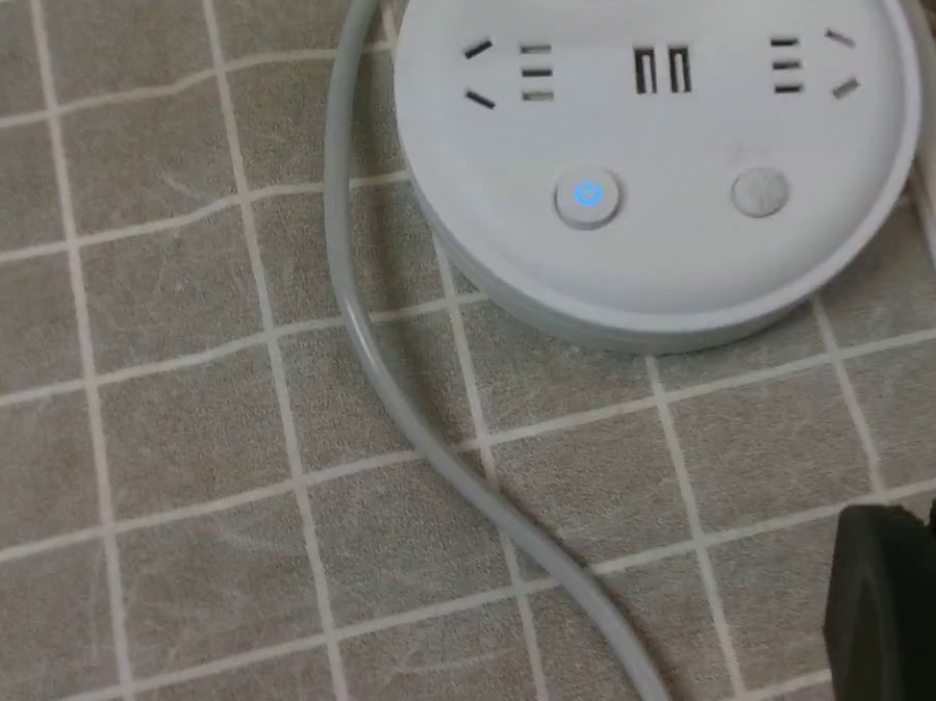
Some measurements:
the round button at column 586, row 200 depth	0.22m
